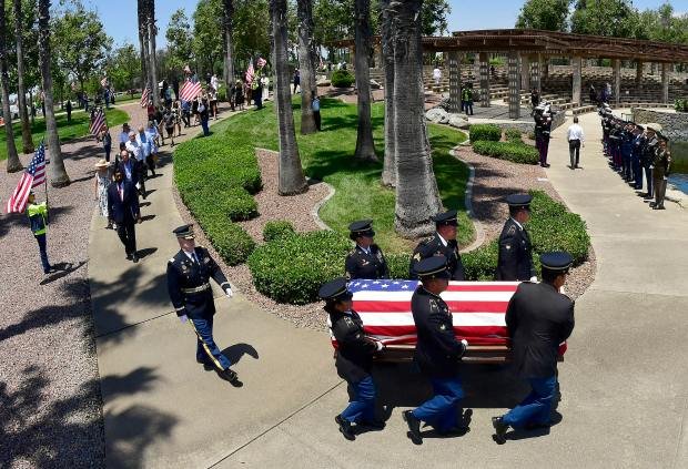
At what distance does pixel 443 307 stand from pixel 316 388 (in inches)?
86.4

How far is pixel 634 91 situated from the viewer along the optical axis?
44.1 m

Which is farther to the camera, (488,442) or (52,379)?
(52,379)

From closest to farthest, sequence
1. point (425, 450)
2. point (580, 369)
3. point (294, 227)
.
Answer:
point (425, 450) < point (580, 369) < point (294, 227)

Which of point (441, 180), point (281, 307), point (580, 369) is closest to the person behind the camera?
point (580, 369)

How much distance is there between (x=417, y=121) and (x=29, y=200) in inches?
283

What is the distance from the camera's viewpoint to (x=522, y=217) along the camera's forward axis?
7230mm

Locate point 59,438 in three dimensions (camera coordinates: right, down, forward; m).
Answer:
(-3.02, 2.16, 6.41)

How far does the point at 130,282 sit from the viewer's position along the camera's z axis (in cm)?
1061

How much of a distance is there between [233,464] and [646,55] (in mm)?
37887

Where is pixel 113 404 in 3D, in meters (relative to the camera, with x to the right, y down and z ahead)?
(-2.66, 1.96, 6.98)

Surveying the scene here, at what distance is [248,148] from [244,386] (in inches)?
503

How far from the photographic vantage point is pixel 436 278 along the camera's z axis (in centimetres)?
547

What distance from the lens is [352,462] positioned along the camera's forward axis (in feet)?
18.7

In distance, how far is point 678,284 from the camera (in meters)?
9.19

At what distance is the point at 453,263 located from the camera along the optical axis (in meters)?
7.33

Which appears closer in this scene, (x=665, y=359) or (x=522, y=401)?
(x=522, y=401)

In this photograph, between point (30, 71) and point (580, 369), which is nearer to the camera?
point (580, 369)

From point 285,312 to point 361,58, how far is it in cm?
1079

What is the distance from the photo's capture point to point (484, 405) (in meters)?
6.39

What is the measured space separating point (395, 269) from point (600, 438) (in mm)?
4237

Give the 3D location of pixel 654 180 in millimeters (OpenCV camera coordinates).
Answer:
(7082, -1242, 13812)

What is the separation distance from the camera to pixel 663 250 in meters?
10.8
